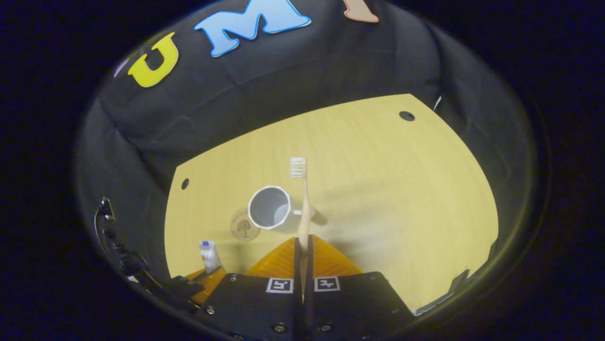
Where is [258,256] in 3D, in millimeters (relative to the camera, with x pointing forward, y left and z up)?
(307, 88, -180)

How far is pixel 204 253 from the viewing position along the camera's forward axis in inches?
9.09

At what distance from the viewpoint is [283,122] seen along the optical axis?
512 millimetres

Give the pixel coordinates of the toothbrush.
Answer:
(304, 204)

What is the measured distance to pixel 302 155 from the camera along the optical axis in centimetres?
41.0

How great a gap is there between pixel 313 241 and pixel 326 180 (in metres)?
0.234

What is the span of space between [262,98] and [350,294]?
65.4cm

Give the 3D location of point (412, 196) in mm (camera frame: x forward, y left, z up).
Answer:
(260, -237, -26)

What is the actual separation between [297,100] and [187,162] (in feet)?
2.001

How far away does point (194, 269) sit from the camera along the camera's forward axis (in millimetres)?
332

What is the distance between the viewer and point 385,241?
23.8 centimetres

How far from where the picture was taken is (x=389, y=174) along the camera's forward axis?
0.993 feet

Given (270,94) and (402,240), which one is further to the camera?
(270,94)

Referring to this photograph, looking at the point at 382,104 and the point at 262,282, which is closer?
the point at 262,282

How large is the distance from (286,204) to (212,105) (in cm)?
57.2

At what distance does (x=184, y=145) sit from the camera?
661 millimetres

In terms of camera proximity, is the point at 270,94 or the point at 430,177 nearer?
the point at 430,177

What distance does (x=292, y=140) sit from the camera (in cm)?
45.1
